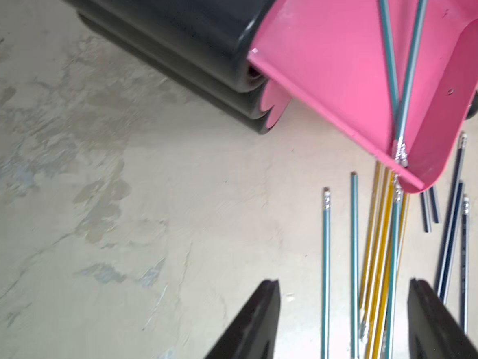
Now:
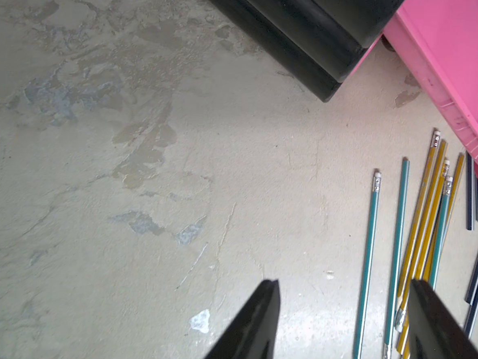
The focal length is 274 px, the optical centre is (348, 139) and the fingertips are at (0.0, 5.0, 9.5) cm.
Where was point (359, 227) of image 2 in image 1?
[314, 245]
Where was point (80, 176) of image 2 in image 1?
[45, 239]
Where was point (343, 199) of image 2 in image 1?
[296, 221]
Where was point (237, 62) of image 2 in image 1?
[181, 110]
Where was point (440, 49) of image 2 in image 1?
[333, 75]
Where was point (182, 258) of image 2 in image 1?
[145, 300]
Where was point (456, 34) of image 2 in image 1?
[348, 58]
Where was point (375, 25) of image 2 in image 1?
[235, 75]
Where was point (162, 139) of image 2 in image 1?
[117, 193]
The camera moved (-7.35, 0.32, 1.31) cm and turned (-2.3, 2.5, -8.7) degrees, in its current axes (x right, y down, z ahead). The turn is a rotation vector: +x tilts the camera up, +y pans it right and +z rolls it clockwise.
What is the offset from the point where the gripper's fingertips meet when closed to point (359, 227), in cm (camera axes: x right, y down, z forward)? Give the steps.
Match in image 1: (314, 245)
Lens distortion: small
Corrected for the turn = (314, 245) rotated by (2.3, -2.5, 8.7) degrees = (288, 226)
Parallax in x = 288 − 359 = -71 px
Pixels from centre = 288 − 348 = -60 px
Depth = (focal length × move right − pixels from centre × move ahead) / parallax = (274 × (-7.35) − (-60) × 1.31) / (-71) = (-2013.9 − (-78.6)) / (-71) = -1935.3 / (-71) = 27.3 cm
Right of the camera ≈ 1.1 cm
Down from the camera ≈ 8.1 cm
Offset = (right, down, depth) − fingertips = (1.1, 8.1, 27.3) − (0.0, 5.0, 9.5) = (1.1, 3.1, 17.8) cm
Between the fingers? no
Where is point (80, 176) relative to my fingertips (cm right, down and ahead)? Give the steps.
Match in image 1: (45, 239)
Lens distortion: small
Corrected for the turn = (45, 239) rotated by (2.3, -2.5, 8.7) degrees = (9, 182)
Parallax in x = 9 − 80 = -71 px
Pixels from centre = 9 − 348 = -339 px
Depth = (focal length × move right − pixels from centre × move ahead) / parallax = (274 × (-7.35) − (-339) × 1.31) / (-71) = (-2013.9 − (-444.09)) / (-71) = -1569.81 / (-71) = 22.1 cm
Right of the camera ≈ -21.7 cm
Down from the camera ≈ 2.8 cm
Offset = (right, down, depth) − fingertips = (-21.7, 2.8, 22.1) − (0.0, 5.0, 9.5) = (-21.7, -2.2, 12.6) cm
Between the fingers? no
